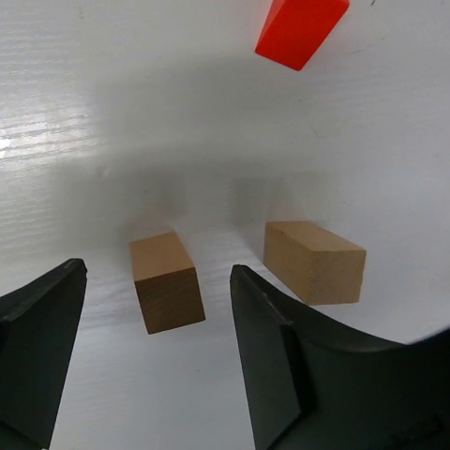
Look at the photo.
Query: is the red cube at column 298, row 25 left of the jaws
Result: No.
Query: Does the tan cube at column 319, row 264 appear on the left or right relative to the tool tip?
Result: right
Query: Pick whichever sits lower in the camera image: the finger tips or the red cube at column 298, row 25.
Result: The finger tips.
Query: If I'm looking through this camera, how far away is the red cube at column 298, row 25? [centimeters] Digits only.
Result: 15.9
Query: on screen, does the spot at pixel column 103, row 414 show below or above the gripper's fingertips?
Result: Below.
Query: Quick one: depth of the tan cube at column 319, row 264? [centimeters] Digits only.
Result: 14.9
